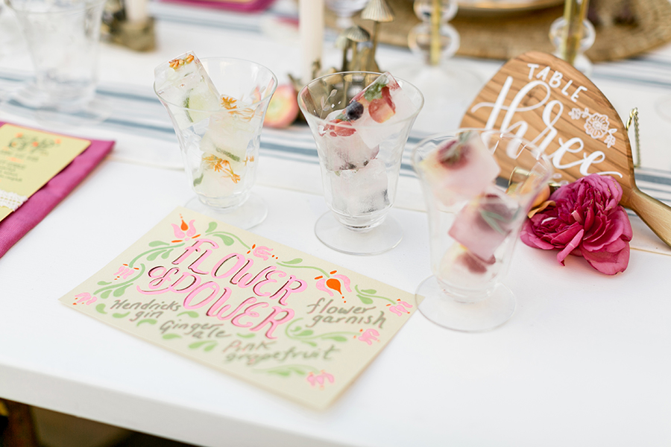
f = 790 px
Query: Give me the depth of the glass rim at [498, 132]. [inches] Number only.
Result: 19.3
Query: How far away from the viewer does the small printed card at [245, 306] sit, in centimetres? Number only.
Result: 49.6
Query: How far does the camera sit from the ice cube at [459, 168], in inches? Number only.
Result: 17.5
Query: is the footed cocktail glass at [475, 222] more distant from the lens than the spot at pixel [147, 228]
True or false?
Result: False
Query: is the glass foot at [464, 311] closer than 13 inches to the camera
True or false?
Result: False
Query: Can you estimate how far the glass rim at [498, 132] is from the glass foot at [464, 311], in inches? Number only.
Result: 4.5
